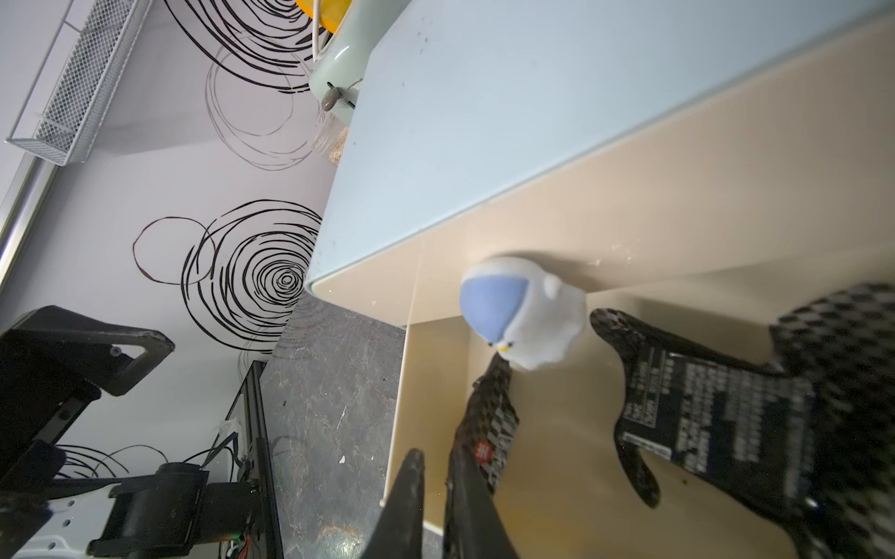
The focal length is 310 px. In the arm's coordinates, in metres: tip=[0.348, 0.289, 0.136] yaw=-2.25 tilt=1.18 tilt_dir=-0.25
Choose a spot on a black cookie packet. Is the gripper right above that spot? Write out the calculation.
Black cookie packet: pixel (781, 429)
Spot straight below the gripper: (490, 459)
Error right in the image ~ 0.076 m
Error up in the image ~ 0.006 m
Image right, in the arm's axes = (cos(yaw), sin(yaw)) = (cos(-2.25), sin(-2.25)) = (-0.628, -0.778)
Image up, in the arm's axes = (-sin(yaw), cos(yaw)) = (0.778, -0.628)
Move = error right * image right + error up * image up = 0.076 * (-0.628, -0.778) + 0.006 * (0.778, -0.628) = (-0.043, -0.063) m
Target = tip + move = (0.348, 0.289) + (-0.043, -0.063) = (0.305, 0.226) m
Distance to move = sqrt((-0.043)**2 + (-0.063)**2) = 0.076 m
Lined up (within 0.02 m)? 0.076 >= 0.02, so no
